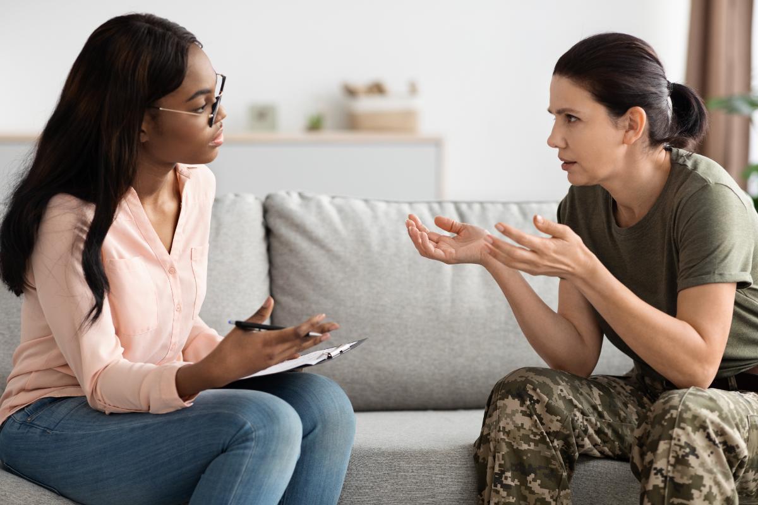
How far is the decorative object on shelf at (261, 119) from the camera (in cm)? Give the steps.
Edges: (264, 103), (264, 132)
Actual size ~ 15.6 cm
Size in the image = 132 - 103 = 29 px
Focal length ~ 820 px
Depth = focal length * actual size / size in the image = 820 * 15.6 / 29 = 441.1 cm
